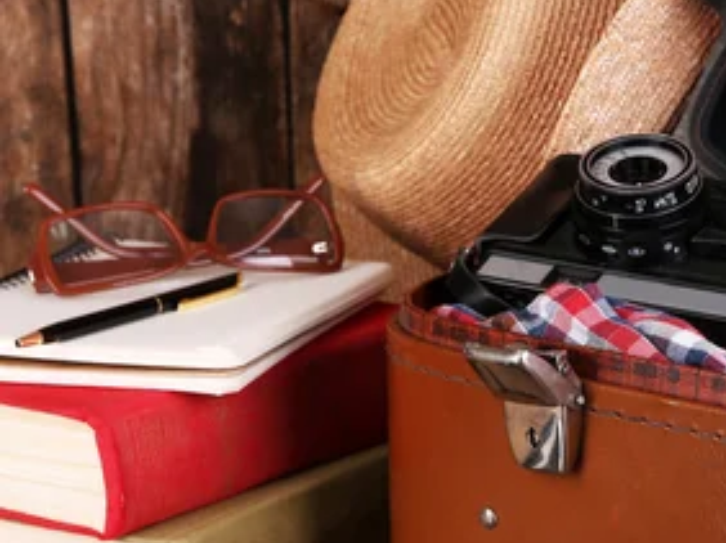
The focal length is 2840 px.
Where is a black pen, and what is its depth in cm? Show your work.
Location: (130, 312)
Opposite edges: (16, 343), (238, 281)
Span in the image = √((238 - 16)² + (343 - 281)²) = 230 px
Real span ≈ 9.0 cm
Distance = focal length × real span / span in the image = 2840 × 9.0 / 230 = 111.1 cm
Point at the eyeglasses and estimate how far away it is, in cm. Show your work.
Location: (166, 245)
Opposite edges: (34, 250), (338, 227)
Span in the image = √((338 - 34)² + (250 - 227)²) = 305 px
Real span ≈ 13.1 cm
Distance = focal length × real span / span in the image = 2840 × 13.1 / 305 = 122.0 cm
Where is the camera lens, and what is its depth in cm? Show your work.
Location: (637, 199)
Opposite edges: (583, 243), (693, 158)
Span in the image = √((693 - 583)² + (243 - 158)²) = 139 px
Real span ≈ 5.2 cm
Distance = focal length × real span / span in the image = 2840 × 5.2 / 139 = 106.2 cm
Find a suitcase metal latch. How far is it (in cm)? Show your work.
Location: (536, 405)
Opposite edges: (490, 346), (572, 469)
Span in the image = √((572 - 490)² + (469 - 346)²) = 148 px
Real span ≈ 5.3 cm
Distance = focal length × real span / span in the image = 2840 × 5.3 / 148 = 101.7 cm
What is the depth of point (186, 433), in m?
1.09
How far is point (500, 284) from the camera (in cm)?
107.1
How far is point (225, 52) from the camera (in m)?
1.46
